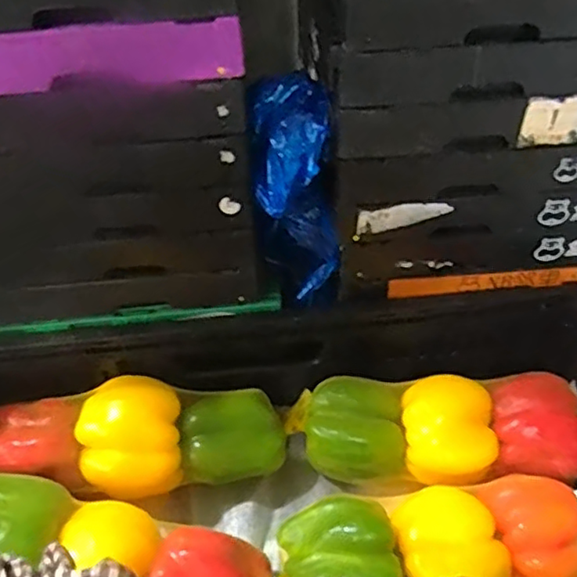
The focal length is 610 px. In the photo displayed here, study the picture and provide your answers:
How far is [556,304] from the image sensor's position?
20.92 inches

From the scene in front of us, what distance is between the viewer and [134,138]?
42.1 centimetres

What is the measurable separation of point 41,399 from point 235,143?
28.8cm

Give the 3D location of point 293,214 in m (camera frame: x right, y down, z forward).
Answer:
(0.005, -0.062, 0.513)

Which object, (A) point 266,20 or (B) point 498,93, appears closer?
(B) point 498,93

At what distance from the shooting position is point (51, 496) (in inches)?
18.22

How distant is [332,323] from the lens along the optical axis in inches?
21.14

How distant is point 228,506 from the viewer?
0.531 m

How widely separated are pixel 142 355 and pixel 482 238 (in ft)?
1.009

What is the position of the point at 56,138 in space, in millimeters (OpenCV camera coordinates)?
(-160, -103, 421)

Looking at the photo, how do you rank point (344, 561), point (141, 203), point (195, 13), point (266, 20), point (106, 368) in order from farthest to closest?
point (266, 20)
point (106, 368)
point (141, 203)
point (344, 561)
point (195, 13)

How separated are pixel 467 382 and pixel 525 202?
6.19 inches

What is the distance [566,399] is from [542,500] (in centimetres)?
10.4

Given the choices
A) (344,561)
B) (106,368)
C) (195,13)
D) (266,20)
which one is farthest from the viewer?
(266,20)

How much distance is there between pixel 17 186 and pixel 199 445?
0.816 ft

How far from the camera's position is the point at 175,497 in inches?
20.69

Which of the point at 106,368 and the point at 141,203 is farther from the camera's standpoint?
the point at 106,368

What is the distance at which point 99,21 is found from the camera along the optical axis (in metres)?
0.375

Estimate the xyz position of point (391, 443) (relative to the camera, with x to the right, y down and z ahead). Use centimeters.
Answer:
(8.6, 12.9, 50.4)

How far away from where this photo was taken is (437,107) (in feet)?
1.406

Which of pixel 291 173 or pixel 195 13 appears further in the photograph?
pixel 291 173

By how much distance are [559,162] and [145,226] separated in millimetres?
322

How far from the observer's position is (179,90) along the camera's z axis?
0.403 meters
